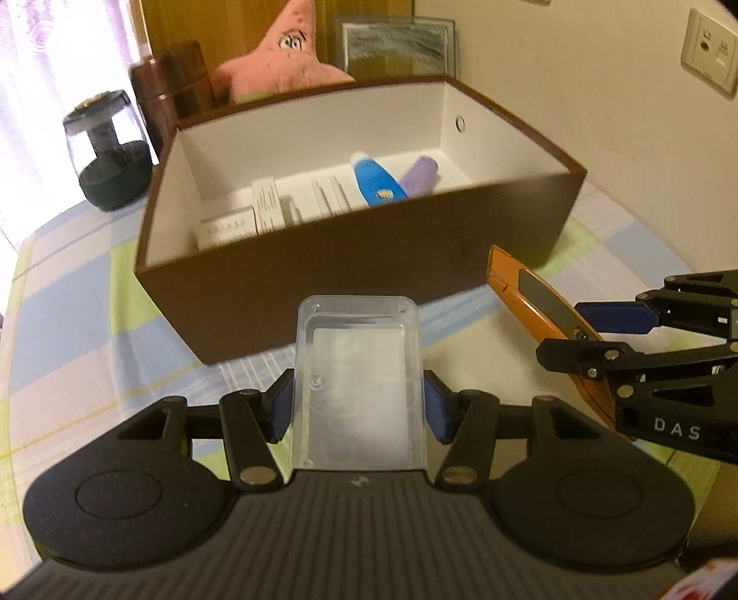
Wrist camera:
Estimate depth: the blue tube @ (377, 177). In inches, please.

14.6in.

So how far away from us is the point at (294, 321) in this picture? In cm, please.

24.8cm.

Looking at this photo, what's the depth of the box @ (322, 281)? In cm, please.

22.5cm.

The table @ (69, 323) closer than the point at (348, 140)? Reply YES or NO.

YES.

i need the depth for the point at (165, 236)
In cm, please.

23.1cm.

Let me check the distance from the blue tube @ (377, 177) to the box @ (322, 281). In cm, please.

19.5cm.

